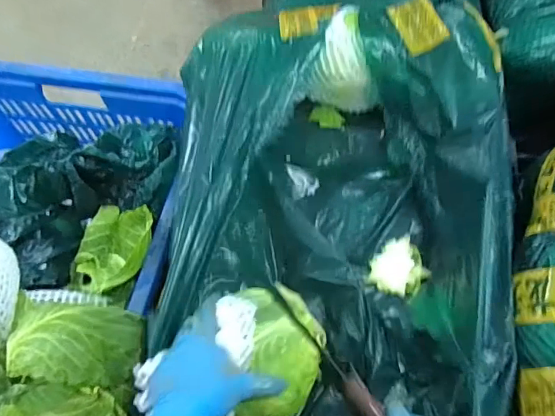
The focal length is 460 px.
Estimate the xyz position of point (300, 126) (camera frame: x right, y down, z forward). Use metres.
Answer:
(0.034, -0.121, 0.680)

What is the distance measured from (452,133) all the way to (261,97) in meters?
0.246

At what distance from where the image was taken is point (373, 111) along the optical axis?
0.688 m

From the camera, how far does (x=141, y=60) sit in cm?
131.5

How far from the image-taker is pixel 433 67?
58.2 centimetres

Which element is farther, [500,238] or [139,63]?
[139,63]

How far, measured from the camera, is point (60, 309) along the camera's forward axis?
0.564m

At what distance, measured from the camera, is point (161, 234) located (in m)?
0.655

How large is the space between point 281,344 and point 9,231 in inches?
18.12

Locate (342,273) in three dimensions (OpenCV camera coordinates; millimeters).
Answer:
(78, 79, 548)

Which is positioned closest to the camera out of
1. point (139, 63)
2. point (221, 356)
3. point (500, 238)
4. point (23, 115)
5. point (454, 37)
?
point (221, 356)

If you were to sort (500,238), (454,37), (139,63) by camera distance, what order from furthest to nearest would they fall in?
(139,63)
(454,37)
(500,238)

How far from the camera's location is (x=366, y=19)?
2.067 feet

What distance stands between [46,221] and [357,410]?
0.536 metres

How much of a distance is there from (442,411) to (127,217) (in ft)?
1.676

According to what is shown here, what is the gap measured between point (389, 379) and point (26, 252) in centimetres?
52.1

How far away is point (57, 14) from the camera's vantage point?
1.441 meters

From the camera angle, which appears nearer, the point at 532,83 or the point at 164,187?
the point at 164,187

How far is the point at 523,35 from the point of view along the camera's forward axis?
75.9 cm

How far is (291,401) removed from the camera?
46.3 cm

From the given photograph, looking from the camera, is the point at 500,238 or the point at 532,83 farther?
the point at 532,83

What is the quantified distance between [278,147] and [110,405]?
39.3 centimetres

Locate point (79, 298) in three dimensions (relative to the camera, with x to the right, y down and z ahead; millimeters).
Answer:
(-260, 119, 621)
